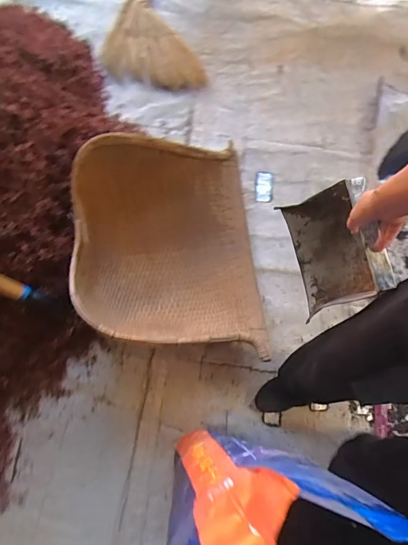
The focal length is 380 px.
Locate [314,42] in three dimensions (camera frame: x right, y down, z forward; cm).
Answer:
(44.4, -92.2, 154.1)

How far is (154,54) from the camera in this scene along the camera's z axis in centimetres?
144.5

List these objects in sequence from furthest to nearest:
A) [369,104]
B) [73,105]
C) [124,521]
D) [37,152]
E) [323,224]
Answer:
[369,104], [73,105], [37,152], [124,521], [323,224]

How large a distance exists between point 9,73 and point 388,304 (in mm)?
1217

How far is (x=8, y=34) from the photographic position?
48.65 inches

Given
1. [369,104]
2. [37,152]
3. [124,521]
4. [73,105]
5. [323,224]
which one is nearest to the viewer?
[323,224]

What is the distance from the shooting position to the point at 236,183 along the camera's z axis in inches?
51.39

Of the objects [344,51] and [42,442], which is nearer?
[42,442]

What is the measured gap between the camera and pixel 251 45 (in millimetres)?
1504

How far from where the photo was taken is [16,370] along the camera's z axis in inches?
41.89

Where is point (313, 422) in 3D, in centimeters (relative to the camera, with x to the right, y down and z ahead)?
(30.7, 42.1, 107.8)

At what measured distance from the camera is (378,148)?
1397mm

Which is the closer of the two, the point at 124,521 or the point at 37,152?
the point at 124,521

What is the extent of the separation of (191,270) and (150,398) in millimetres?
396

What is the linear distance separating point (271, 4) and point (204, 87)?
0.497 m

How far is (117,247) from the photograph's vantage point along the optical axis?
1169 millimetres

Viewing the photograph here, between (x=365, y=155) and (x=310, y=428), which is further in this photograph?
(x=365, y=155)

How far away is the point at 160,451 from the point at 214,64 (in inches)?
54.36

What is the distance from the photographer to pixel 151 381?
1092 millimetres

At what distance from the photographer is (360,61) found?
150.4cm

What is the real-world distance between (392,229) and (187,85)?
111.4cm

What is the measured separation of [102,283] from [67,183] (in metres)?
0.328

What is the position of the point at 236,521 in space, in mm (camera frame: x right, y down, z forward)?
(34, 257, 396)
